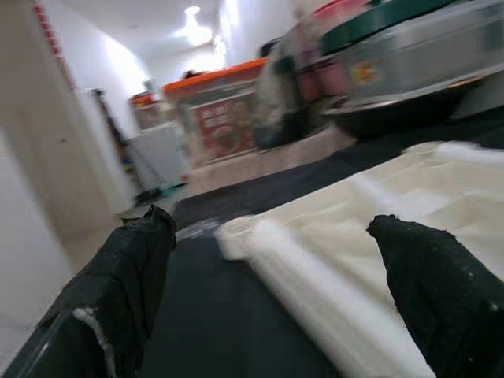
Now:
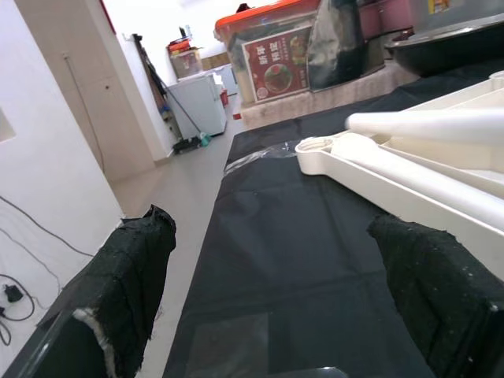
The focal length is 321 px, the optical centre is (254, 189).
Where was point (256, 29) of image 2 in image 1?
[202, 94]
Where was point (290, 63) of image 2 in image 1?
[236, 126]
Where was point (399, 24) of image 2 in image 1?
[335, 91]
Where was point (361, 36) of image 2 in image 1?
[302, 101]
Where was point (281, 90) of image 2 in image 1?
[229, 151]
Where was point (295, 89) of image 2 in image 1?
[243, 149]
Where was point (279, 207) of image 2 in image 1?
[190, 305]
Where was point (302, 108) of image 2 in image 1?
[251, 168]
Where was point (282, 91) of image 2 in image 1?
[230, 152]
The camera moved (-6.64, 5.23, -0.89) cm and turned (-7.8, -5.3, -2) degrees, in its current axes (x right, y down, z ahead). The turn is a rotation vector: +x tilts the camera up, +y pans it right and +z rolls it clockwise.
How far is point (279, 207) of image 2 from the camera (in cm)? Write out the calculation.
Same point in image 1: (190, 305)
Lens distortion: small
With the camera's turn undone = (190, 305) rotated by (7.8, 5.3, 2) degrees = (219, 255)
Shift in x = 219 - 279 = -60 px
Pixels from centre = 219 - 254 = -35 px
Depth = (focal length × move right - pixels from centre × move ahead) / shift = (321 × (-6.64) - (-35) × (-0.89)) / (-60) = (-2131.44 - 31.15) / (-60) = -2162.59 / (-60) = 36.0 cm
